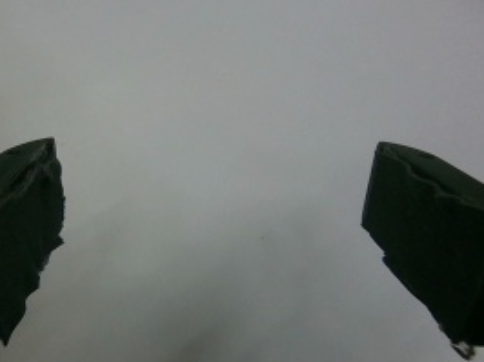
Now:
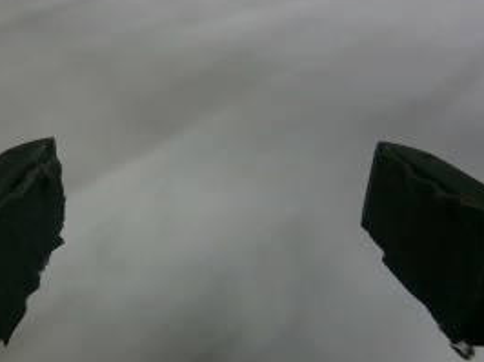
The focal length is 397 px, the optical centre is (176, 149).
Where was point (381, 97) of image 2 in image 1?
[438, 81]
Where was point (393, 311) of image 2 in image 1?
hidden
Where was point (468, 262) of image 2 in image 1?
on the gripper
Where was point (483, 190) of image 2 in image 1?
on the gripper
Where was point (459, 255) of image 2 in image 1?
on the gripper
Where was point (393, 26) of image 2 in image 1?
[450, 8]
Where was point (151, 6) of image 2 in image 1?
out of view
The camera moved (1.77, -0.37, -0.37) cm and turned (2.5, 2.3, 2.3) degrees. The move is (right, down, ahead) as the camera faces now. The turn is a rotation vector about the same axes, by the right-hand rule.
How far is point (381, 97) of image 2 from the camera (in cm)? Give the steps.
In image 1: (438, 81)
Lens distortion: small
With the camera's turn undone = (438, 81) rotated by (-2.5, -2.3, -2.3) degrees = (412, 90)
Disparity in x = 412 - 381 = 31 px
Pixels from centre = 412 - 176 = 236 px
Depth = (focal length * move right - pixels from centre * move ahead) / disparity = (397 * 1.77 - 236 * (-0.37)) / 31 = (702.69 - (-87.32)) / 31 = 790.01 / 31 = 25.5 cm
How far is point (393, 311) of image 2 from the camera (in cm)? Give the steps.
In image 1: hidden, so can't triangulate
Estimated depth ≈ 15.7 cm
